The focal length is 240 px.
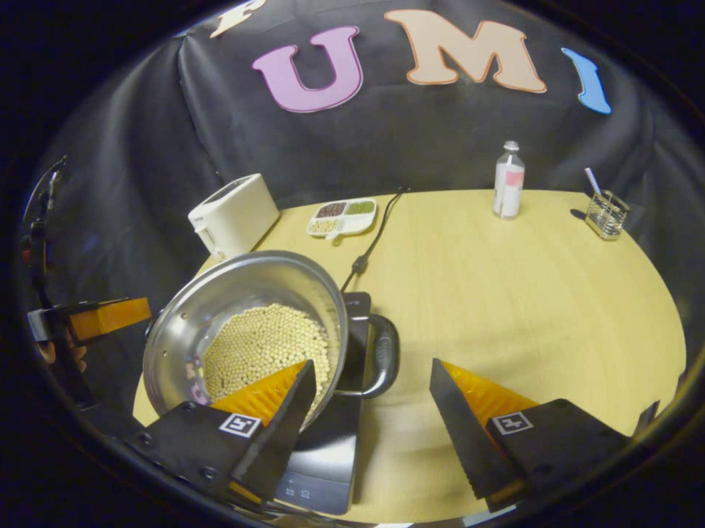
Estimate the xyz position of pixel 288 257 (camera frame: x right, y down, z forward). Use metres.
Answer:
(-0.076, -0.009, 0.272)

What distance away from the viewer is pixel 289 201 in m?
0.75

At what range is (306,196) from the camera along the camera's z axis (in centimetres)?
73.0

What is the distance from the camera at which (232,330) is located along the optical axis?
28.1 centimetres

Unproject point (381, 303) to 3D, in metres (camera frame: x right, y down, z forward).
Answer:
(0.040, 0.064, 0.324)

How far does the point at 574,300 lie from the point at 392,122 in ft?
2.01

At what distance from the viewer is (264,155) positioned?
0.63 m

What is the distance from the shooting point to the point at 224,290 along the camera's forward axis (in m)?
0.30

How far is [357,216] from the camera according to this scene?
521 mm

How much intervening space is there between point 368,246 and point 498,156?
0.49m

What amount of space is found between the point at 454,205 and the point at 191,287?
1.816 ft

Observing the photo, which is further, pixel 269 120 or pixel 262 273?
pixel 269 120

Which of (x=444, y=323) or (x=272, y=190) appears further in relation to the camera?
(x=272, y=190)

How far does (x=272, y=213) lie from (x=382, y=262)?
0.38 m

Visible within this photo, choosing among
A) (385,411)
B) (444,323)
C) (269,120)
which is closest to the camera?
(385,411)

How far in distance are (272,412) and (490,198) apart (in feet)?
2.12

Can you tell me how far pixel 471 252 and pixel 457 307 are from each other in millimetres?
132

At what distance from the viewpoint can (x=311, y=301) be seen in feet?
0.86

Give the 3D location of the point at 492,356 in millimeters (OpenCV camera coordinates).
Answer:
(160, 122, 218)

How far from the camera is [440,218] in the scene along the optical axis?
462 millimetres

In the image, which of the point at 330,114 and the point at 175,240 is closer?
the point at 330,114

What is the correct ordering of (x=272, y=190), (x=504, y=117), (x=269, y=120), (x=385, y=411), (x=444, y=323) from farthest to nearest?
(x=272, y=190), (x=269, y=120), (x=504, y=117), (x=444, y=323), (x=385, y=411)

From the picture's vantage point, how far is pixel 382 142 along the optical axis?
0.57 meters
